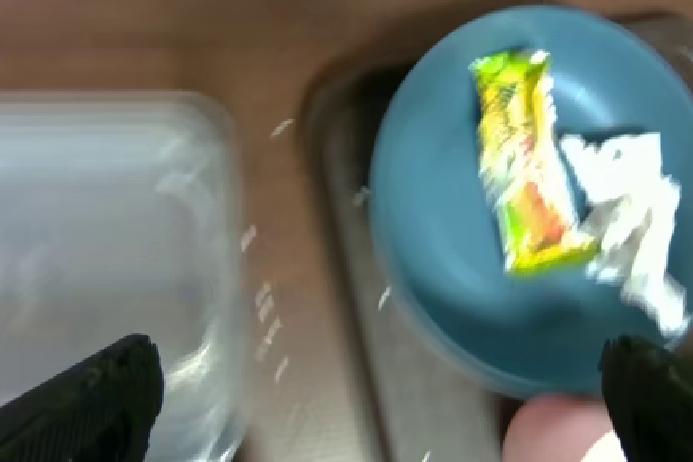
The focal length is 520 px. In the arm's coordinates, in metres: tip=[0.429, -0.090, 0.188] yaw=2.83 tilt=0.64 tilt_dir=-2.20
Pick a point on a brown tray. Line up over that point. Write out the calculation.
Brown tray: pixel (442, 418)
Spot straight below the gripper: (297, 290)
Error right in the image ≈ 0.083 m
Error up in the image ≈ -0.071 m
Image right, in the arm's axes = (cos(yaw), sin(yaw)) = (cos(2.83), sin(2.83)) = (-0.952, 0.307)
Image up, in the arm's axes = (-sin(yaw), cos(yaw)) = (-0.307, -0.952)
Move = error right · image right + error up · image up = 0.083 · (-0.952, 0.307) + (-0.071) · (-0.307, -0.952) = (-0.057, 0.093) m
Goal = tip + move = (0.429, -0.090) + (-0.057, 0.093) = (0.372, 0.003) m
Distance to move = √((-0.057)² + 0.093²) = 0.109 m
Lined up to begin with (within 0.02 m)? 0.109 ≥ 0.02, so no
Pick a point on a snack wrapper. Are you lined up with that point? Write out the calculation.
Snack wrapper: pixel (523, 172)
Spot straight below the gripper: (297, 290)
Error right in the image ≈ 0.124 m
Error up in the image ≈ 0.067 m
Image right, in the arm's axes = (cos(yaw), sin(yaw)) = (cos(2.83), sin(2.83)) = (-0.952, 0.307)
Image up, in the arm's axes = (-sin(yaw), cos(yaw)) = (-0.307, -0.952)
Move = error right · image right + error up · image up = 0.124 · (-0.952, 0.307) + 0.067 · (-0.307, -0.952) = (-0.139, -0.026) m
Goal = tip + move = (0.429, -0.090) + (-0.139, -0.026) = (0.290, -0.116) m
Distance to move = √((-0.139)² + (-0.026)²) = 0.141 m
Lined up (within 0.02 m)? 0.141 ≥ 0.02, so no
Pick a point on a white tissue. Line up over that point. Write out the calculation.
White tissue: pixel (633, 193)
Spot straight below the gripper: (297, 290)
Error right in the image ≈ 0.190 m
Error up in the image ≈ 0.056 m
Image right, in the arm's axes = (cos(yaw), sin(yaw)) = (cos(2.83), sin(2.83)) = (-0.952, 0.307)
Image up, in the arm's axes = (-sin(yaw), cos(yaw)) = (-0.307, -0.952)
Move = error right · image right + error up · image up = 0.190 · (-0.952, 0.307) + 0.056 · (-0.307, -0.952) = (-0.198, 0.005) m
Goal = tip + move = (0.429, -0.090) + (-0.198, 0.005) = (0.231, -0.085) m
Distance to move = √((-0.198)² + 0.005²) = 0.198 m
Lined up to begin with (within 0.02 m)? 0.198 ≥ 0.02, so no
